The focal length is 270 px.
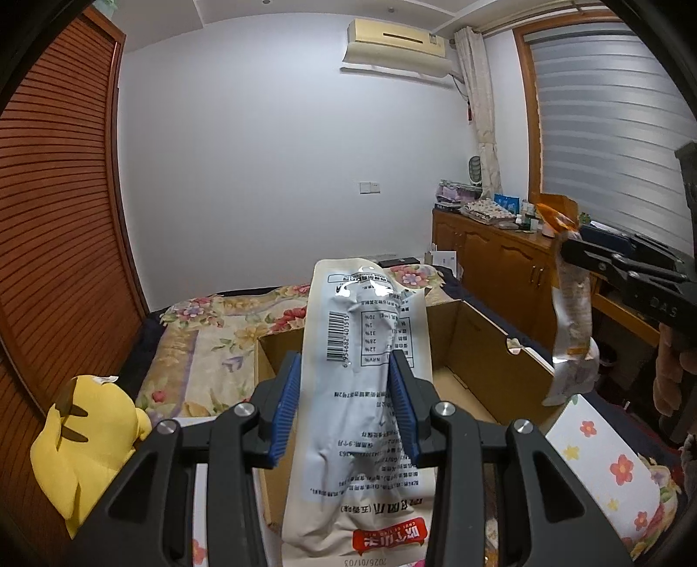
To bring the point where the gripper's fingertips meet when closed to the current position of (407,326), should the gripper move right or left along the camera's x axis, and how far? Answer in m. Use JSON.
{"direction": "right", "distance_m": 0.029}

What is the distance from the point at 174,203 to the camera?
62.96 inches

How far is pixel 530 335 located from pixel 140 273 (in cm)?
286.3

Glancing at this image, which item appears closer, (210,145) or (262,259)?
(210,145)

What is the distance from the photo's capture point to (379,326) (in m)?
0.123

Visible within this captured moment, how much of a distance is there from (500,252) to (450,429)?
177.4 centimetres

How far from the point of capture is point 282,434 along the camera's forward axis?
76 millimetres

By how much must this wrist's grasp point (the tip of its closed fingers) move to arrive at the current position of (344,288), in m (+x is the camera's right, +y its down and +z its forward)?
(-0.001, -0.035, 0.004)

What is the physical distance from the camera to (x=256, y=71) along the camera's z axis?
1.364 meters

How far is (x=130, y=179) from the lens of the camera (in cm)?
138.8

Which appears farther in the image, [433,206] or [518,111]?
[433,206]

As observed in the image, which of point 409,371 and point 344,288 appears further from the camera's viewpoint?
point 344,288

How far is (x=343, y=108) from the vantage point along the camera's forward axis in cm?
166.6

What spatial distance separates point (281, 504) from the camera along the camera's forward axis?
14.4cm

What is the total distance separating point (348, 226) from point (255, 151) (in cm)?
91.9

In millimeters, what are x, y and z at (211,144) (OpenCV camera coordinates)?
(-946, -1023, 1515)

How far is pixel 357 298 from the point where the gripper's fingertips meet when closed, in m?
0.031

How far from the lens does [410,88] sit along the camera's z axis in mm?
1697

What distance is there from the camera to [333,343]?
0.121 metres

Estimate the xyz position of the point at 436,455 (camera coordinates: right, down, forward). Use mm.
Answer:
(26, 48, 63)

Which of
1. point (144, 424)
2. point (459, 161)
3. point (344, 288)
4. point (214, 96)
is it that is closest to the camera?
point (344, 288)

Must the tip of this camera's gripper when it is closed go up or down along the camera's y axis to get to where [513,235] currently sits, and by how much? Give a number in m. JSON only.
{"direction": "up", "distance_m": 0.367}

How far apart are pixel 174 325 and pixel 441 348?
40.71 inches

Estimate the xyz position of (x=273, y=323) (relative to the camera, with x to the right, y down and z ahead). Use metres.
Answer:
(-0.293, 0.140, 1.057)

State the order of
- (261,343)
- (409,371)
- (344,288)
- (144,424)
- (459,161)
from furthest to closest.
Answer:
(459,161)
(144,424)
(261,343)
(344,288)
(409,371)

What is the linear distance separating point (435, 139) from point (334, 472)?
95.15 inches

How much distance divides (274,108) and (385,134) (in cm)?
87.3
